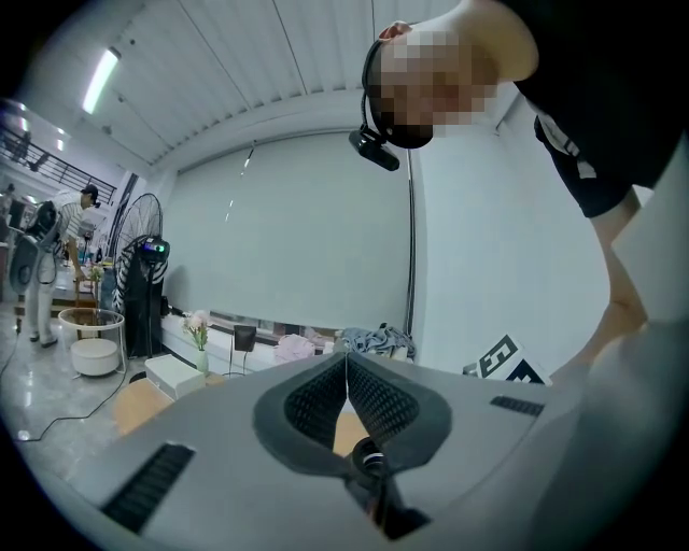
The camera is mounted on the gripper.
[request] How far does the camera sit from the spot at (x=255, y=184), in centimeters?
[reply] 142.5 centimeters
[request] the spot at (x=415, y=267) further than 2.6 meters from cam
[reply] nope
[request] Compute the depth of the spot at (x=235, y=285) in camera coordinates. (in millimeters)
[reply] 1328 millimeters
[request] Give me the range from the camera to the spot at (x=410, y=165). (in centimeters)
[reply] 127.4 centimeters
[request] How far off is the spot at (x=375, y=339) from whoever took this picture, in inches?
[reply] 36.8 inches
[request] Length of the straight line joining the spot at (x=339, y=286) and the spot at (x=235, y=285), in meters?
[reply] 0.981 meters
